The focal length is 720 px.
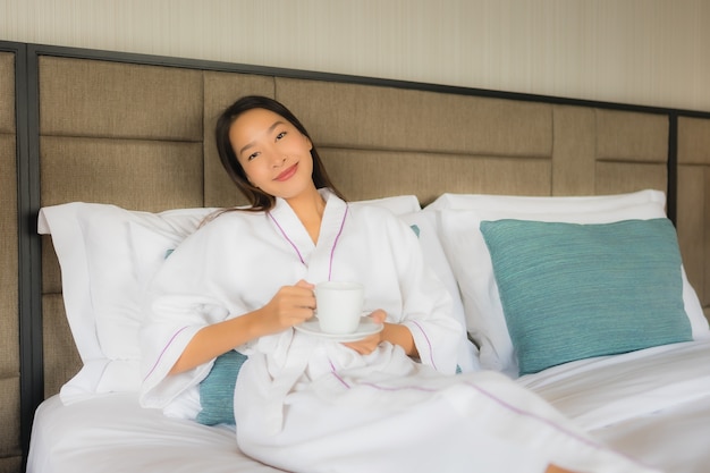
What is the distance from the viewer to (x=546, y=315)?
190 centimetres

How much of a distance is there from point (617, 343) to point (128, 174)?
4.45ft

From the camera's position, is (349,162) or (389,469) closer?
(389,469)

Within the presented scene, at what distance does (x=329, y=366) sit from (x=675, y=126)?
6.94 feet

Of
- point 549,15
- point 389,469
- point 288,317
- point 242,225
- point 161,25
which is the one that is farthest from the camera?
point 549,15

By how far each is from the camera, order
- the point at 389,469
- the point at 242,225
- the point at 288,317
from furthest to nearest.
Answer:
the point at 242,225 > the point at 288,317 > the point at 389,469

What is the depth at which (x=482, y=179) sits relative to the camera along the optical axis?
2443 mm

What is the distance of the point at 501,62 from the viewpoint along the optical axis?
2648 millimetres

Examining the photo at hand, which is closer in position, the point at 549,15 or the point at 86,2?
the point at 86,2

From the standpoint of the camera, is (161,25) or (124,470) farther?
(161,25)

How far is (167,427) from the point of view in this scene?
146 centimetres

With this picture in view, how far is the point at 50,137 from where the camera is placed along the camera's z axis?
1.77 metres

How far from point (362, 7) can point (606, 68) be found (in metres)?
1.15

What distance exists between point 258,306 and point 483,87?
139 centimetres

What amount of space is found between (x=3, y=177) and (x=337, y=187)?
89 centimetres

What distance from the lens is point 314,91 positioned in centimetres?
211

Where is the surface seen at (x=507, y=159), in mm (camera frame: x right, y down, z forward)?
(529, -268, 2510)

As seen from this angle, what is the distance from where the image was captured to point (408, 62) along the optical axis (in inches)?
96.0

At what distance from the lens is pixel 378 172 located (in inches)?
88.0

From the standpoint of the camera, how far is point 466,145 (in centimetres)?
241

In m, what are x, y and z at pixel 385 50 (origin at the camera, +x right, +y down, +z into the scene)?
(0.10, -0.61, 2.39)

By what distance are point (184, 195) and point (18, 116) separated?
440mm

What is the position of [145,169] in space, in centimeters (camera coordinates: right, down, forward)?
(-54, -17, 187)
